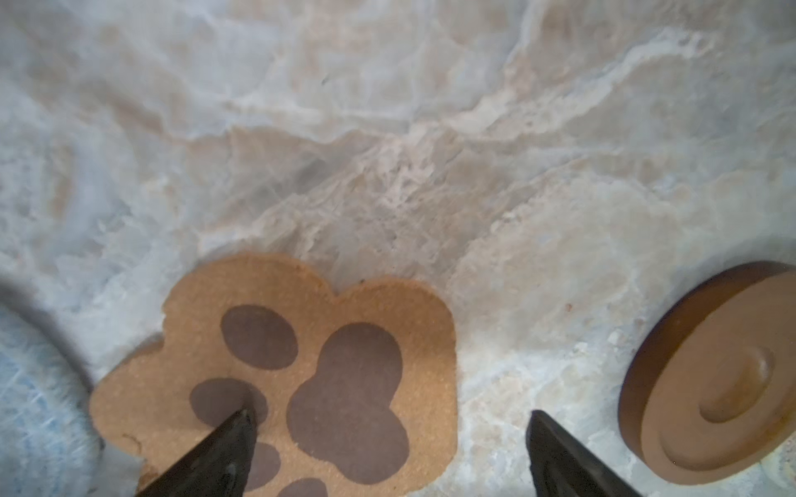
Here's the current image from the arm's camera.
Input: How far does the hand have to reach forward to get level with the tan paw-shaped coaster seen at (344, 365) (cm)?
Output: 1.2
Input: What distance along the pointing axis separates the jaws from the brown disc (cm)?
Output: 3.0
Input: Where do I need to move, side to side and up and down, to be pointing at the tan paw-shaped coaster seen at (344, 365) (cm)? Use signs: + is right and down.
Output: -1.3, -1.5
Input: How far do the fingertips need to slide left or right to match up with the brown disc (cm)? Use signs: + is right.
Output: +15.4
